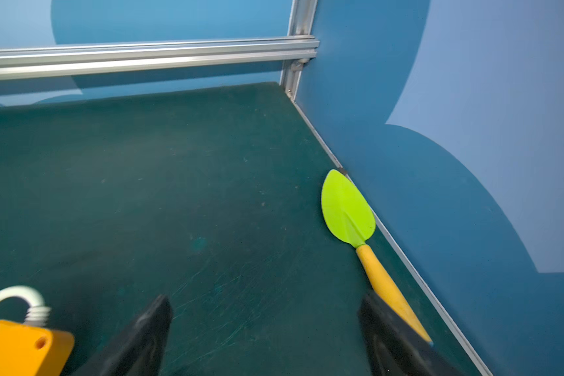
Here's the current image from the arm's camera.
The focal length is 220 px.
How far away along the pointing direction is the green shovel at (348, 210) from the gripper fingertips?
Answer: 0.205 m.
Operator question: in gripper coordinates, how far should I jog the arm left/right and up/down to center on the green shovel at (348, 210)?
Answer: Shift 0.123 m to the right and 0.082 m down.
